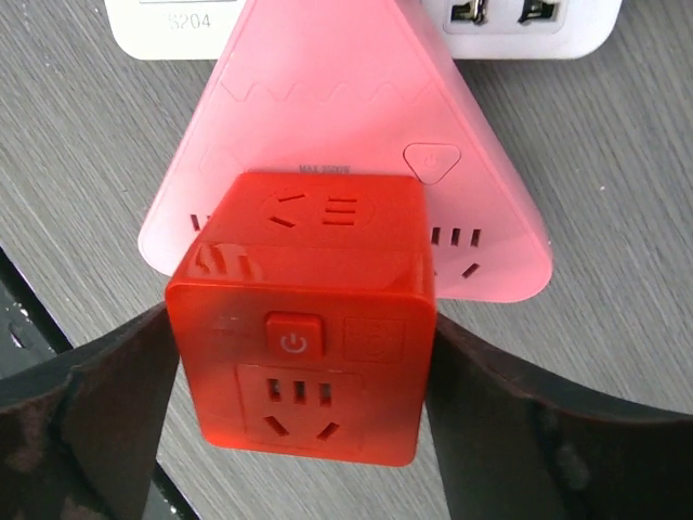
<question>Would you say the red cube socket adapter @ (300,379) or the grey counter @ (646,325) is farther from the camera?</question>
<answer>the grey counter</answer>
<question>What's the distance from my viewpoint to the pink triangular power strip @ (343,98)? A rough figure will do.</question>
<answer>~0.13 metres</answer>
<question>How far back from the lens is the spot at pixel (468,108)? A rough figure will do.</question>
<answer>~0.14 metres</answer>
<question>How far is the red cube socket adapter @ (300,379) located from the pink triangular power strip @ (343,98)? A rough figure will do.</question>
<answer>~0.08 metres</answer>
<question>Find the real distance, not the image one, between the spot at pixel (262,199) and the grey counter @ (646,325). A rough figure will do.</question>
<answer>~0.16 metres</answer>
